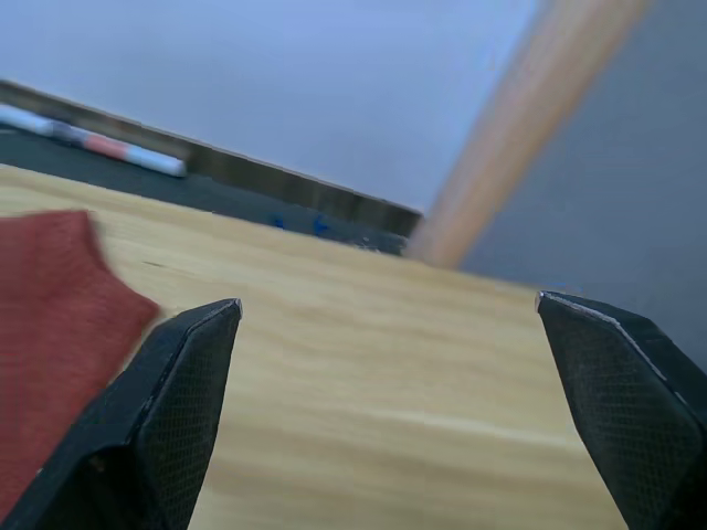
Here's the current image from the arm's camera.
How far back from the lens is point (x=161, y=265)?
22.2 cm.

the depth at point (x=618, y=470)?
7.3 cm.

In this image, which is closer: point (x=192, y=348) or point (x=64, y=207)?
Point (x=192, y=348).

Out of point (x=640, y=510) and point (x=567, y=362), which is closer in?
Point (x=640, y=510).

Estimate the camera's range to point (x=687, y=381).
6.3 cm.

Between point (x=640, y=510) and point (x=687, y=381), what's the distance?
2.3 cm.

